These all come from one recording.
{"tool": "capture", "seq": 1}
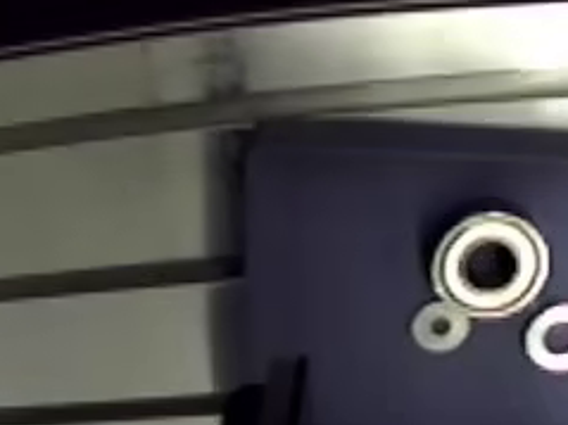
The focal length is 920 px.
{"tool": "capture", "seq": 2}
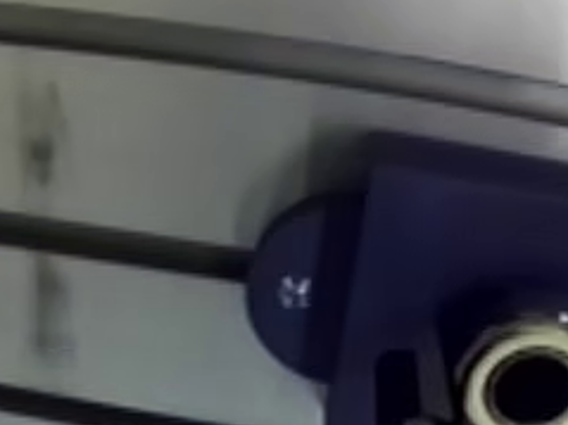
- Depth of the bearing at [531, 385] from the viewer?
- 0.173 metres
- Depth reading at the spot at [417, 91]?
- 0.197 metres
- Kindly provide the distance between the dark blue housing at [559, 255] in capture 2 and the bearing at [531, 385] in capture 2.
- 0.027 metres
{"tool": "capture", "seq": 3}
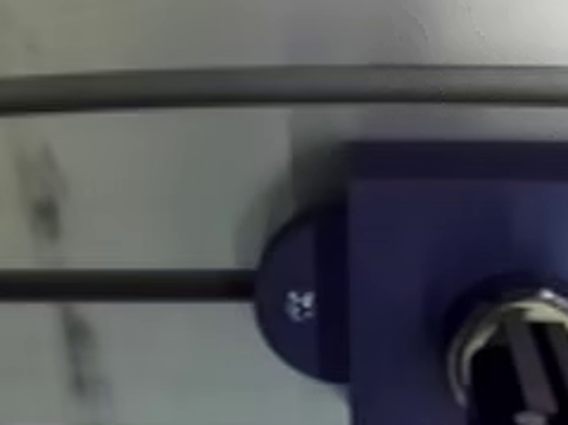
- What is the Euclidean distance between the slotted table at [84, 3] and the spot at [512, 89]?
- 0.098 metres
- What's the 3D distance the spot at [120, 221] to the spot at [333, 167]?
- 0.053 metres
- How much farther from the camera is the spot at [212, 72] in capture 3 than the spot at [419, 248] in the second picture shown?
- 0.030 metres
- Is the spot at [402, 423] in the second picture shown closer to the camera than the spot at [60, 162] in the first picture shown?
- Yes
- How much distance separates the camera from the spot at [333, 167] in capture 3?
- 0.208 metres
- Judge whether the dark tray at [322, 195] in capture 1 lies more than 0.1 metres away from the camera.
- Yes
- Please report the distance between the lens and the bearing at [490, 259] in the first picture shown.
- 0.269 metres
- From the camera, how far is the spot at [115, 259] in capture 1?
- 0.284 metres
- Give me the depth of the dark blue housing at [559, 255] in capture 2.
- 0.176 metres
